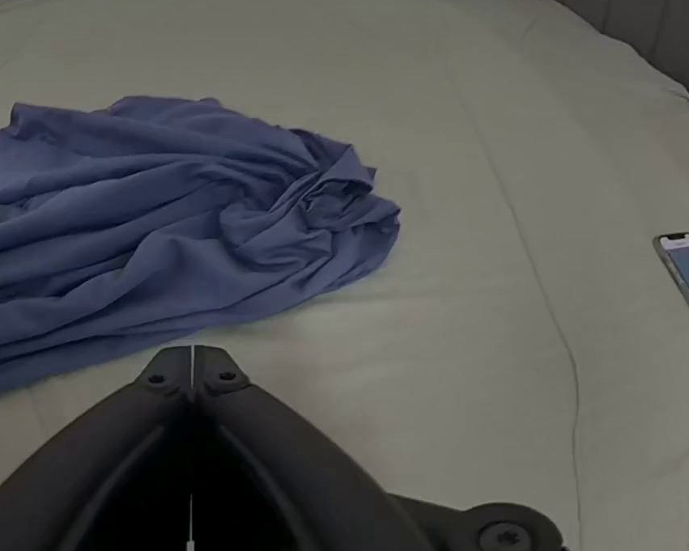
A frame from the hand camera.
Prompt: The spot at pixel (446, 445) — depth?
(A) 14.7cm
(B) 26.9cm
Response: B

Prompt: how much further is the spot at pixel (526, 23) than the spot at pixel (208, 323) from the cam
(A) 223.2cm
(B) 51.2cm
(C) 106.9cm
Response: B

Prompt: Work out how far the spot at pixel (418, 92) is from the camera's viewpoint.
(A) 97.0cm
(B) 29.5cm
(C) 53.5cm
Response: C

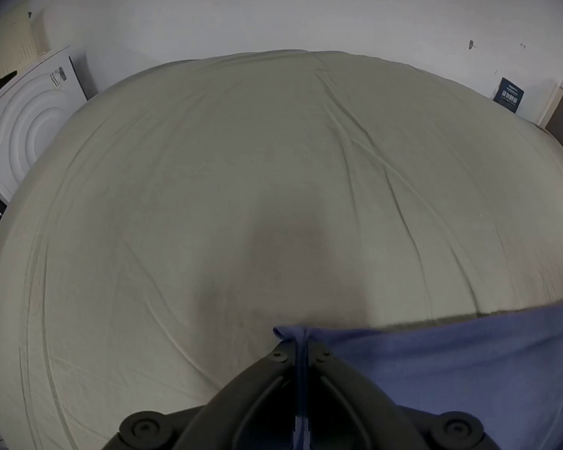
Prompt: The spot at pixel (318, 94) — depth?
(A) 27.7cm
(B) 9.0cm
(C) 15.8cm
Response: A

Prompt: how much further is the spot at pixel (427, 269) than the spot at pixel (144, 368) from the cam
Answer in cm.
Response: 2.5cm

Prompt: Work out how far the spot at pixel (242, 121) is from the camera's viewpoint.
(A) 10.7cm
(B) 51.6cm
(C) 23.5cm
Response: C

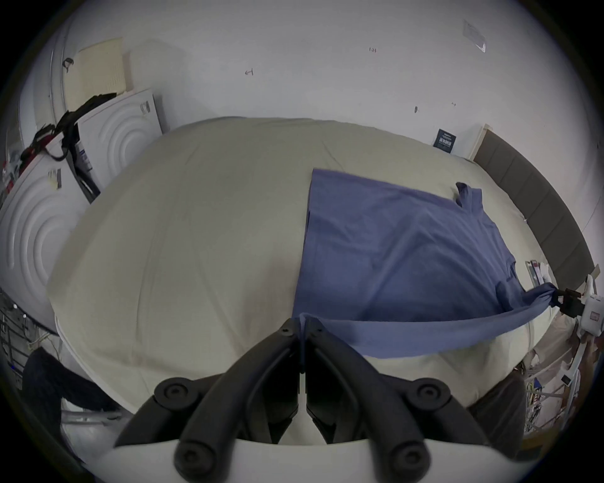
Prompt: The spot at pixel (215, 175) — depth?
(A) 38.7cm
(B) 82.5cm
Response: A

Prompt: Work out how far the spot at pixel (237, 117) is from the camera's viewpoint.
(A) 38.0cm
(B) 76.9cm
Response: B

